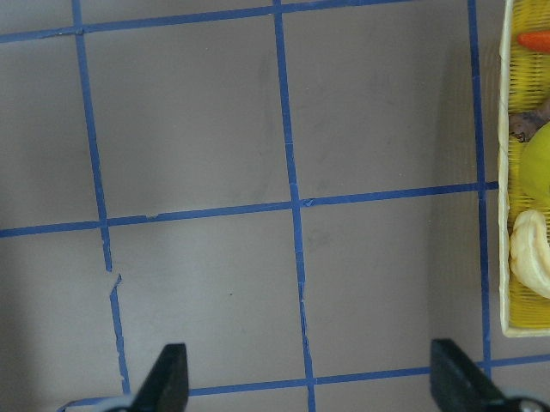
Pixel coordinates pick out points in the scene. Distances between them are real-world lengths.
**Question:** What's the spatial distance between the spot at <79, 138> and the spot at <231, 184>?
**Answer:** 7.7 in

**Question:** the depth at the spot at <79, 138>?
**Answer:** 19.4 in

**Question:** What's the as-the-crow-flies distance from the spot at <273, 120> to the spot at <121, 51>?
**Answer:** 7.9 in

